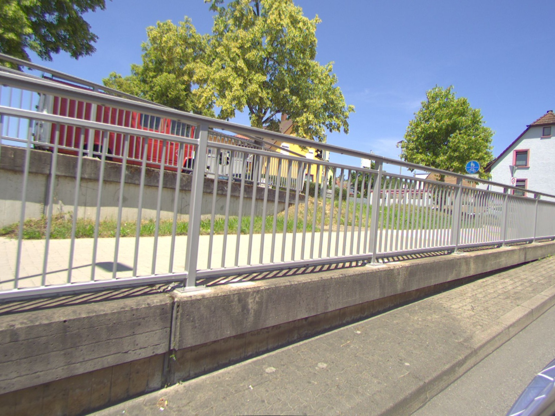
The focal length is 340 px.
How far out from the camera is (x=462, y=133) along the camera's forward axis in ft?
66.0

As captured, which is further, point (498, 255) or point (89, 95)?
point (498, 255)

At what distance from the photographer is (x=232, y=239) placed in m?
6.28

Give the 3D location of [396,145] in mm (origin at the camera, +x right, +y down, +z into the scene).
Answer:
(7958, -4048, 23065)

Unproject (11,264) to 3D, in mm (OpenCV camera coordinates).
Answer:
(-2638, 540, 3377)

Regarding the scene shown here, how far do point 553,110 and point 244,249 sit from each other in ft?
131

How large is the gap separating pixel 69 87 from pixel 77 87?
0.05m

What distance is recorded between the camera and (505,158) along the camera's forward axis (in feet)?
116

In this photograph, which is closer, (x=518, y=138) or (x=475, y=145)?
(x=475, y=145)

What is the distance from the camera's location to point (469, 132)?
22145 millimetres

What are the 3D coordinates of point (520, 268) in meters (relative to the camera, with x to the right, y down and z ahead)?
(5.09, 1.22, 7.30)

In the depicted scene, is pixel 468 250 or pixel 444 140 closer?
pixel 468 250

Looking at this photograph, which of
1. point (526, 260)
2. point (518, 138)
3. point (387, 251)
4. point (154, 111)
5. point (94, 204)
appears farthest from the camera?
point (518, 138)

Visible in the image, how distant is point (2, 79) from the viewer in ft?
5.92

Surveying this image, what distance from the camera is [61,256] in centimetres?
394

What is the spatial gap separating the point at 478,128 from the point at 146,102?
76.9ft

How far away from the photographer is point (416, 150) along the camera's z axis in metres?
22.2

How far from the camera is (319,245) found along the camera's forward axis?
19.8 feet

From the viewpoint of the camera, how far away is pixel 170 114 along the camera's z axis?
2.42 m

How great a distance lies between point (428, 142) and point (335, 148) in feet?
71.4

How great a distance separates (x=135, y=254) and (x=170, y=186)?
10.1 feet

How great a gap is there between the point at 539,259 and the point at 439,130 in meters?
14.7

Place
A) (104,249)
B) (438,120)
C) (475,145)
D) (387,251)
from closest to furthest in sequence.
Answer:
1. (104,249)
2. (387,251)
3. (475,145)
4. (438,120)
